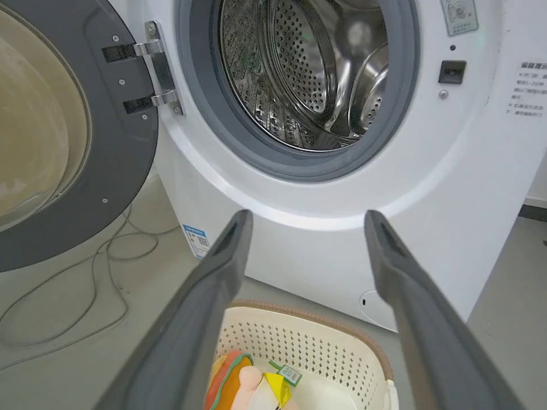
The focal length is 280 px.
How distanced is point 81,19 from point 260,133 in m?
0.29

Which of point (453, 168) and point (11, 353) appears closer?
point (453, 168)

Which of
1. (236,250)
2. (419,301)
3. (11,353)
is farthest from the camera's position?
(11,353)

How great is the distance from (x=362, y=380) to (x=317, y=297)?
0.17 m

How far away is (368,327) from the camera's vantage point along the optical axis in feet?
1.76

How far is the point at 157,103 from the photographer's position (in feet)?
1.50

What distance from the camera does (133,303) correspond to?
70.8 centimetres

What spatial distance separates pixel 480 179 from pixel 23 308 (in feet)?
3.33

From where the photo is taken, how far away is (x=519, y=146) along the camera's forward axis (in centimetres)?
24.2

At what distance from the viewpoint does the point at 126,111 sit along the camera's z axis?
444 millimetres

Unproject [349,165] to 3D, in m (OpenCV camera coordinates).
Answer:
(0.105, -0.054, 0.378)

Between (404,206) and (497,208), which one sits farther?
(404,206)

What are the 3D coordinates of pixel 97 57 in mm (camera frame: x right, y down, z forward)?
(-239, -201, 396)

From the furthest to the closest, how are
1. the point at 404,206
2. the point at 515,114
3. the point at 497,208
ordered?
the point at 404,206
the point at 497,208
the point at 515,114

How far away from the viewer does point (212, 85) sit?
0.46 metres

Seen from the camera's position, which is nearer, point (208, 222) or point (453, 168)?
point (453, 168)

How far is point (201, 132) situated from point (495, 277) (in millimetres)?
707

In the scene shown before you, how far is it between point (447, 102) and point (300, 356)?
448 millimetres

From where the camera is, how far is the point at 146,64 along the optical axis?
42.9 centimetres

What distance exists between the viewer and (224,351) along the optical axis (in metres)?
0.49

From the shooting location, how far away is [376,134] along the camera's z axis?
0.33 m

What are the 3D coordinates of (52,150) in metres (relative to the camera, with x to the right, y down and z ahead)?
(-0.309, -0.077, 0.416)

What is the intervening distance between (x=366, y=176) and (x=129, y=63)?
0.38 m
